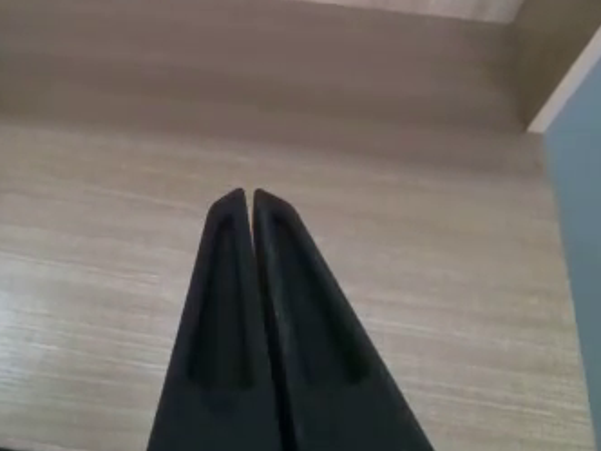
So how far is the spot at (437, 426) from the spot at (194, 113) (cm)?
32.0 cm
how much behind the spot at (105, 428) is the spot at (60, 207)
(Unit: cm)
7.7 cm
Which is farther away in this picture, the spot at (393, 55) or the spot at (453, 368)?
the spot at (393, 55)
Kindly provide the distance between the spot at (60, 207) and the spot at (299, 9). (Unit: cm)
32.1 cm
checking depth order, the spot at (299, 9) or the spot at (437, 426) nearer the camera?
the spot at (437, 426)
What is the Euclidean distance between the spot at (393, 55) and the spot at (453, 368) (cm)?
30.9 cm
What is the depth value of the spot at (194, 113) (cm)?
52.4 cm
